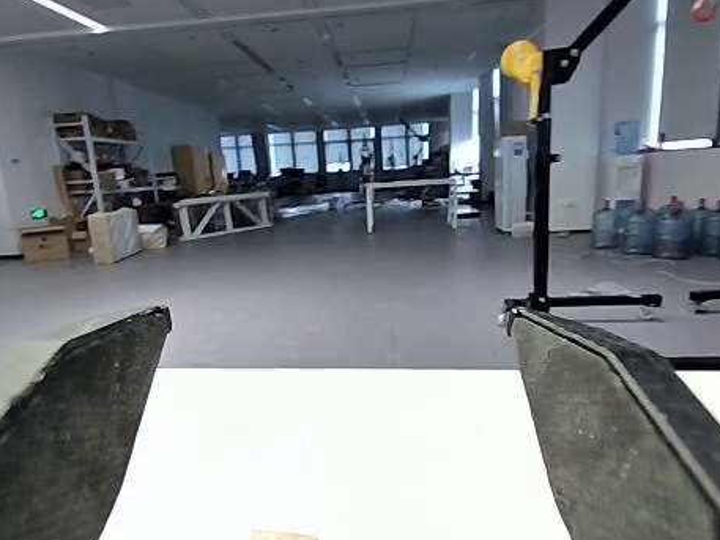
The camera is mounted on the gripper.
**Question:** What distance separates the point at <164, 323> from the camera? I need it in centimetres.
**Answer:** Maybe 9.1 centimetres.

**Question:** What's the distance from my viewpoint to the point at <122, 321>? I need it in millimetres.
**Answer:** Estimated at 78 millimetres.

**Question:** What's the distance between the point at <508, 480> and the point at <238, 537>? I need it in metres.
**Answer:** It comes to 0.171 metres.

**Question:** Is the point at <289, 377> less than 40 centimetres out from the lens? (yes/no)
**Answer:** no

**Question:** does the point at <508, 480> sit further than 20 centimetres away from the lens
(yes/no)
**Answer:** yes

